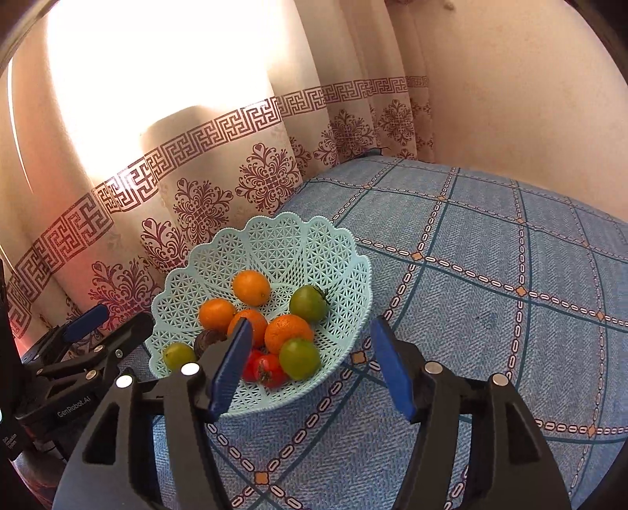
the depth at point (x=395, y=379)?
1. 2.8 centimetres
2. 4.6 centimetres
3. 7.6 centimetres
3
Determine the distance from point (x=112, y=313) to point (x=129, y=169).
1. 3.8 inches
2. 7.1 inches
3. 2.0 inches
2
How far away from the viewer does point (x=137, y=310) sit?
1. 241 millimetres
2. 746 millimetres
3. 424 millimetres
1
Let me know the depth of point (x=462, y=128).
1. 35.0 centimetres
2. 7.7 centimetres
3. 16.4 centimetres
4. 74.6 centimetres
4
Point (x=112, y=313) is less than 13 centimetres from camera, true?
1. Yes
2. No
2
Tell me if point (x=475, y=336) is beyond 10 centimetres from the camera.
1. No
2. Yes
2
